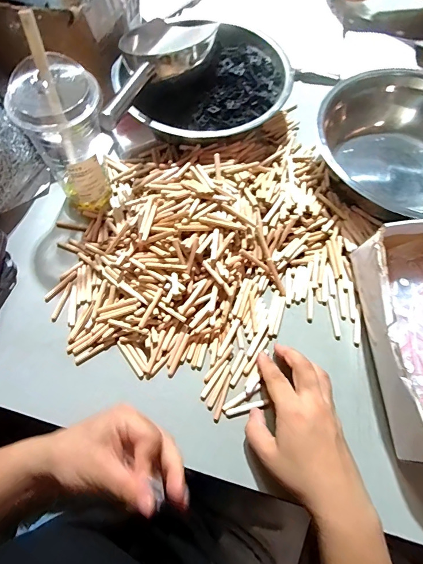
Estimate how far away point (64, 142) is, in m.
0.366
